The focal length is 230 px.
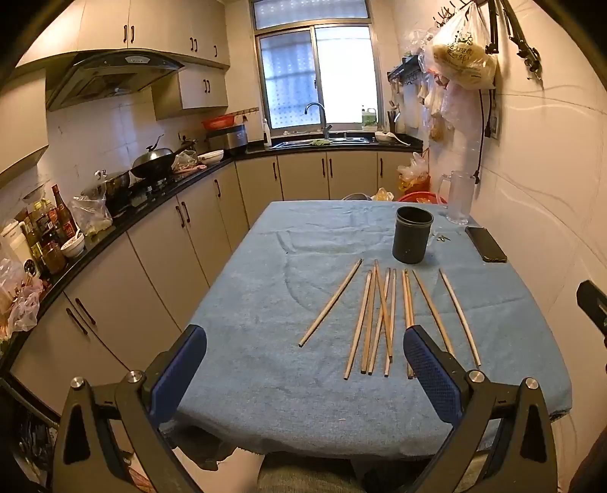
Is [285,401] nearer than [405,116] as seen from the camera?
Yes

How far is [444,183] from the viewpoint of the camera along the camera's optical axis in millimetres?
1066

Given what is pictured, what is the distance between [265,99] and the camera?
188.0 cm

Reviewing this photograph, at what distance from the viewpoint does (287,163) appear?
1.63 m

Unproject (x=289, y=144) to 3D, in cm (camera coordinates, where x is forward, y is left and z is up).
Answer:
(175.0, 11.7, 95.9)

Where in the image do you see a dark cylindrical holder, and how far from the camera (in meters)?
[413, 234], 0.423 meters

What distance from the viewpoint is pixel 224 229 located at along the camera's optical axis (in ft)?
5.32

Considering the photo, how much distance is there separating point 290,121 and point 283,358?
2.30m

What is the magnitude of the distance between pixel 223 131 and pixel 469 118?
160.1 cm

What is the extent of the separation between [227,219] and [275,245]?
123.0 cm

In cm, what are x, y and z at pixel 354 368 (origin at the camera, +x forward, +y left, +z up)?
(28.6, -6.9, -14.5)

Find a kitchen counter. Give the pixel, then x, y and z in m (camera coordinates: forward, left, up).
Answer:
(117, 225), at (0.732, 0.775, 0.146)

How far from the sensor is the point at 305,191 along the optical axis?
174.6 cm

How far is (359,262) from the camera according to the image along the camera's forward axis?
47.5cm

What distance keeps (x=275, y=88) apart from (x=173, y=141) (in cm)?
111.9

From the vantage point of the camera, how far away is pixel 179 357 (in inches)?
3.22

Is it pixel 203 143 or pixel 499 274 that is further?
pixel 203 143

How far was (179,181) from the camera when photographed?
45.91 inches

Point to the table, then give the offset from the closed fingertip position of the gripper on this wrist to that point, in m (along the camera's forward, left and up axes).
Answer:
(265, 372), offset (0.162, 0.052, -0.119)

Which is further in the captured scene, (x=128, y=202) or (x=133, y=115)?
(x=133, y=115)
